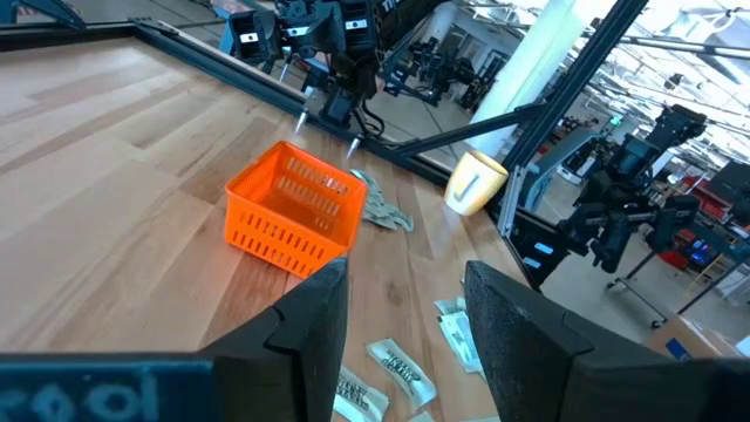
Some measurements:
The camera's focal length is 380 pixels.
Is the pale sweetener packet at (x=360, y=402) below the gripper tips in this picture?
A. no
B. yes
B

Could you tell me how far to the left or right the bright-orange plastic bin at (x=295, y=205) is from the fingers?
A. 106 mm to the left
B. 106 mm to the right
A

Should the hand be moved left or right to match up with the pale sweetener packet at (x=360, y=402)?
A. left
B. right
A

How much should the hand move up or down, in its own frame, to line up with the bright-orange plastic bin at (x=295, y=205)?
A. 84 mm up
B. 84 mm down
B

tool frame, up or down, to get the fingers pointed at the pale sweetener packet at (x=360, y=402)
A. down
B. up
A

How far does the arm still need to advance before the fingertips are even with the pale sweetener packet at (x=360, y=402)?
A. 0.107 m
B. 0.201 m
A

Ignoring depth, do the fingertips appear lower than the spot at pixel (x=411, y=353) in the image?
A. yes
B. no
B

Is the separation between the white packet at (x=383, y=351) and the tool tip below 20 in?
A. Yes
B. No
A

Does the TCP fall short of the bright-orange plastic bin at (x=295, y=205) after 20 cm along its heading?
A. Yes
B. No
A

